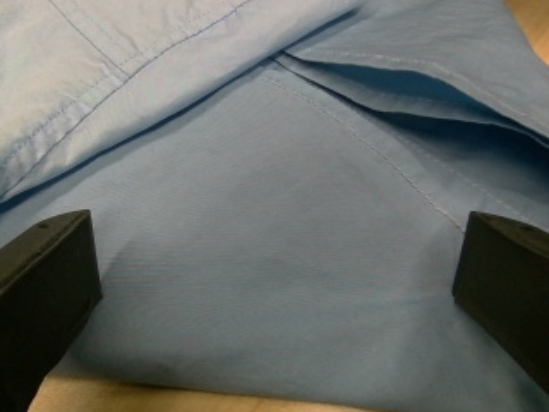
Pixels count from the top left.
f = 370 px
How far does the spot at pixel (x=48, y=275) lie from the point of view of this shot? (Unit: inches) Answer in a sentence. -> The depth at the spot at pixel (x=48, y=275) is 2.5 in.
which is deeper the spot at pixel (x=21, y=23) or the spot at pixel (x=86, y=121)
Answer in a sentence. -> Checking the spot at pixel (x=21, y=23) against the spot at pixel (x=86, y=121), the farther from the camera turns out to be the spot at pixel (x=21, y=23).
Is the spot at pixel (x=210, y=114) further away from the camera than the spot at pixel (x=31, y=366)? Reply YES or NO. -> YES
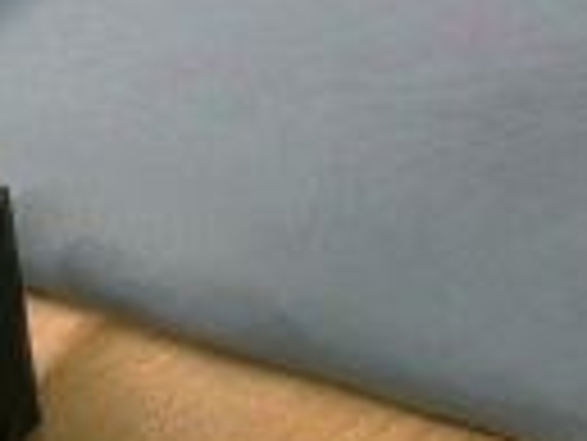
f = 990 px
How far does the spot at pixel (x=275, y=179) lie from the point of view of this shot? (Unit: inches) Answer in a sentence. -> The depth at the spot at pixel (x=275, y=179) is 3.8 in.
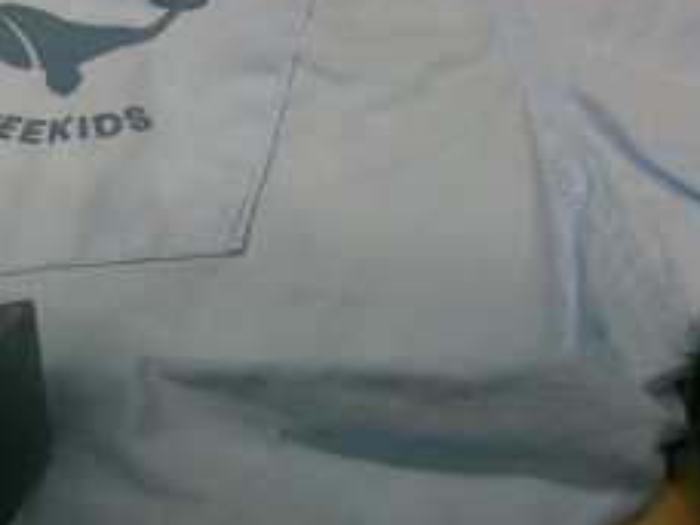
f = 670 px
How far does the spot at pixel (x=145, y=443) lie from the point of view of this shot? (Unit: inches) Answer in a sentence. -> The depth at the spot at pixel (x=145, y=443) is 3.8 in.
